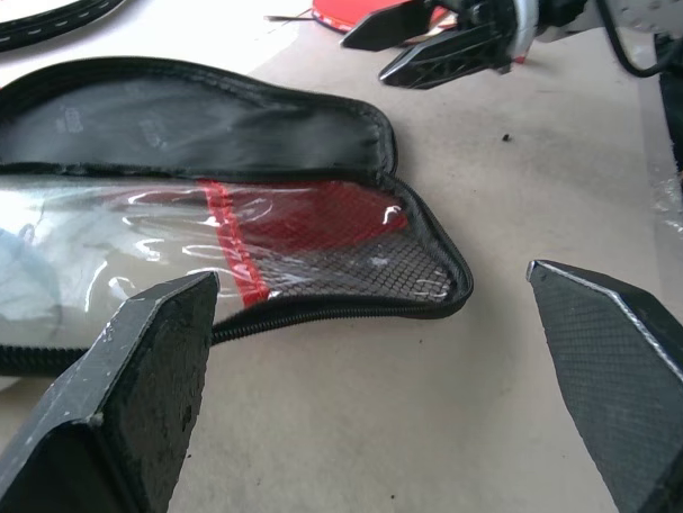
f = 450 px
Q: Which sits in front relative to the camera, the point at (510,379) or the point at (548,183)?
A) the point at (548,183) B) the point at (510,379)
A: B
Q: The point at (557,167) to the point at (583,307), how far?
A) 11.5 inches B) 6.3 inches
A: A
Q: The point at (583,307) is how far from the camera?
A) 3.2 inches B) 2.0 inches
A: A
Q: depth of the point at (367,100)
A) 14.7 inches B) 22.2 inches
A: A
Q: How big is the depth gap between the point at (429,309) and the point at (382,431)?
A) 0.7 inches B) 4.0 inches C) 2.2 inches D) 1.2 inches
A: D
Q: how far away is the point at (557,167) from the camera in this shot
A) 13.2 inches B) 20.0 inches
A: A
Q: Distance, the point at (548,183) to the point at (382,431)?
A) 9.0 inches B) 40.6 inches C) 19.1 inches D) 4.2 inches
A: A
